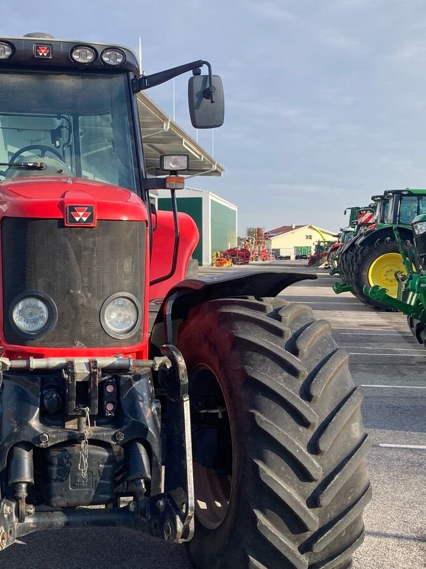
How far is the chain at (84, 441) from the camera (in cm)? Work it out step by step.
Edges: (86, 407), (83, 483)
Real size ≈ 27.6 cm
Size in the image = √((86 - 83)² + (483 - 407)²) = 76 px
Focal length ≈ 720 px
Depth = focal length · real size / size in the image = 720 · 27.6 / 76 = 261.5 cm
